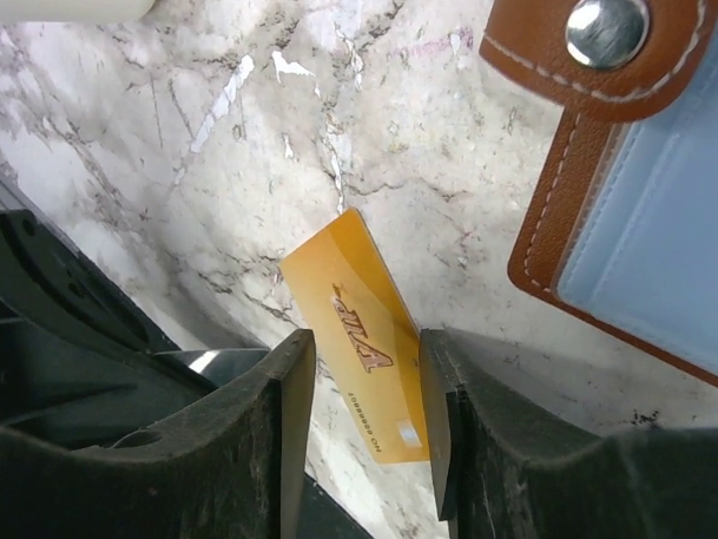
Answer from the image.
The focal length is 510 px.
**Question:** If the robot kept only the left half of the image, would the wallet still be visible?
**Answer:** No.

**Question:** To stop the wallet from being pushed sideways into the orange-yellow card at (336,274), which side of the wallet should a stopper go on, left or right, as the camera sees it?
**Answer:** Left.

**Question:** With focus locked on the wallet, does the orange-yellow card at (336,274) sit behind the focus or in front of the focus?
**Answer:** Behind the focus.

